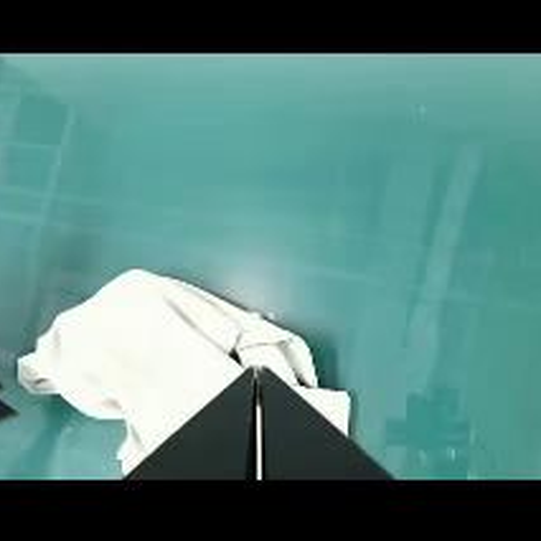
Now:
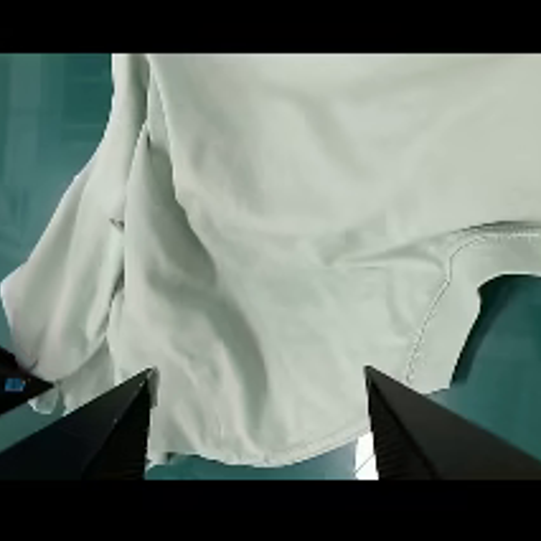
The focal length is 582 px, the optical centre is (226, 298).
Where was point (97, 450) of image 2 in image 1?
on the gripper
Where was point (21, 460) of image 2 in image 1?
on the gripper
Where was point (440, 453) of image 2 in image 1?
on the gripper
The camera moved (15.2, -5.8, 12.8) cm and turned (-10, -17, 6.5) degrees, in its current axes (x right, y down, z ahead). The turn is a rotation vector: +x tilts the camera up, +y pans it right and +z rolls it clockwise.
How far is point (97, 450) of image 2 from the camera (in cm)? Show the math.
Same point in image 1: it moves with the camera, so can't triangulate
Depth by eye ≈ 12.0 cm
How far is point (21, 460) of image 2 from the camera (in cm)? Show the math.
Same point in image 1: it moves with the camera, so can't triangulate
Depth by eye ≈ 10.9 cm
